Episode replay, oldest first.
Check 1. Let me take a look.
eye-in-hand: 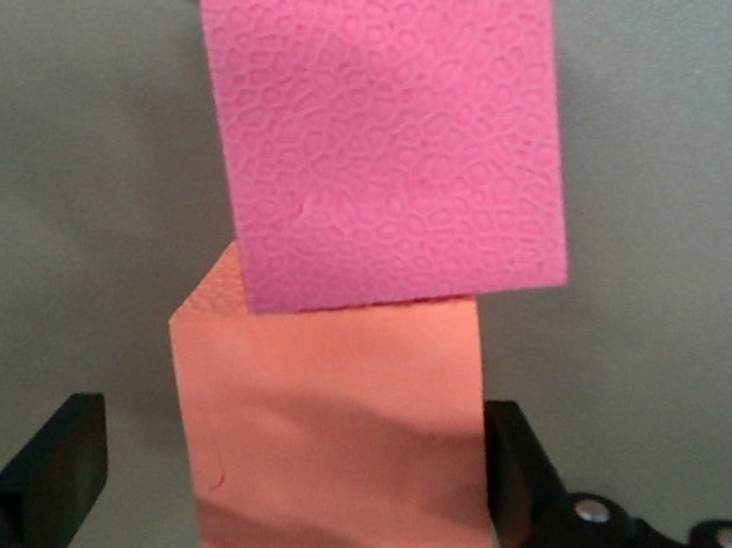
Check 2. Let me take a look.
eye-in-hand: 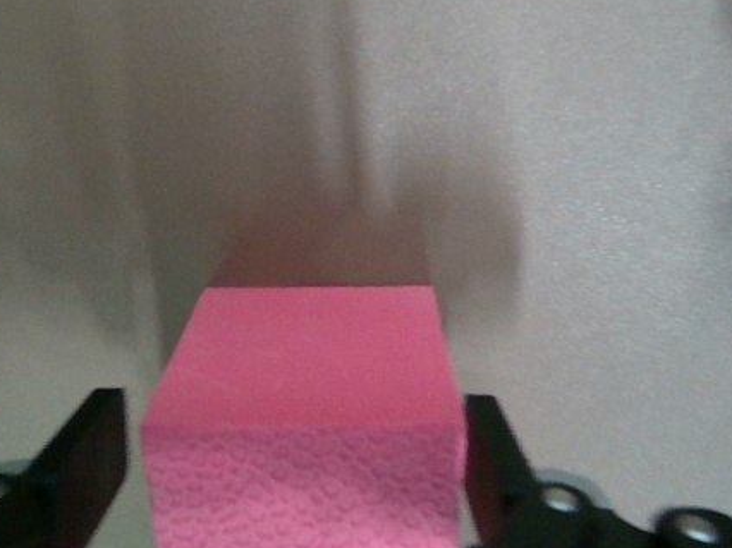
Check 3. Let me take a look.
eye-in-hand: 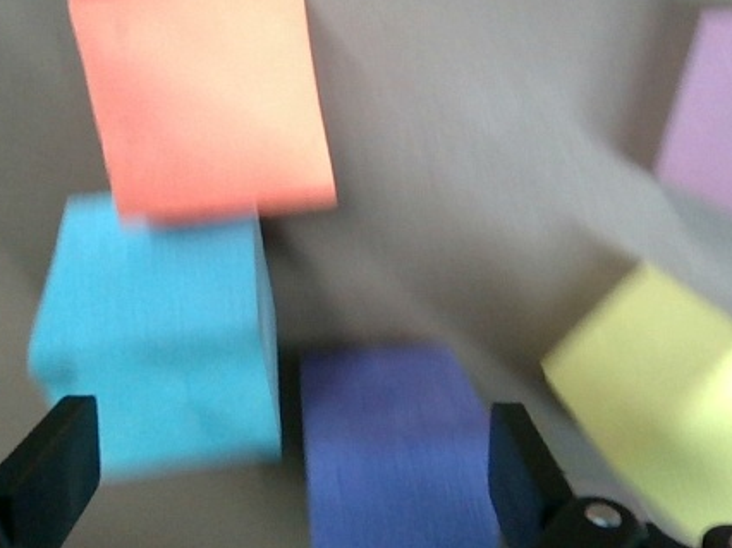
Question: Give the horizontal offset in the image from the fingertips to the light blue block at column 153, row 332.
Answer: Left by 39 mm

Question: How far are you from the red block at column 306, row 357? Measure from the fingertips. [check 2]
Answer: 41 mm

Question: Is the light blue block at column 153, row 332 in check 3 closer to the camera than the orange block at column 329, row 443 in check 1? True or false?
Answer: False

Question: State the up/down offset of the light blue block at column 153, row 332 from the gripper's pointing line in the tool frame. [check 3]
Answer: Up by 21 mm

